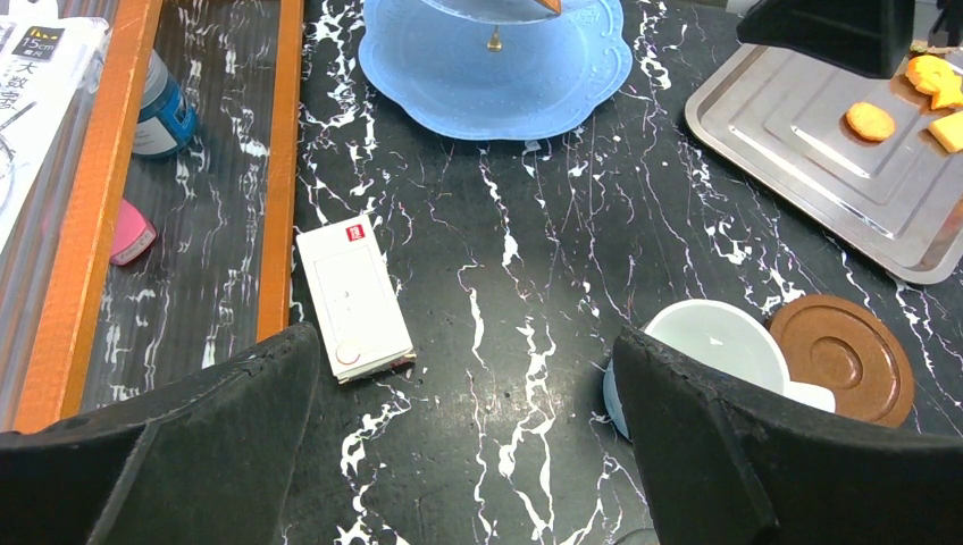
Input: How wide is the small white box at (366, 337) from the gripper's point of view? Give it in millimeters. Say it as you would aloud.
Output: fifty-four millimetres
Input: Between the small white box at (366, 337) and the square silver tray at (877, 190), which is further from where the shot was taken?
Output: the square silver tray
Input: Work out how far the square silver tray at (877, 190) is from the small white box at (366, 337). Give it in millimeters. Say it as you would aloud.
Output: four hundred sixty-seven millimetres
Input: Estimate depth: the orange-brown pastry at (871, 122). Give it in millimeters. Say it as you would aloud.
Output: four hundred sixty millimetres
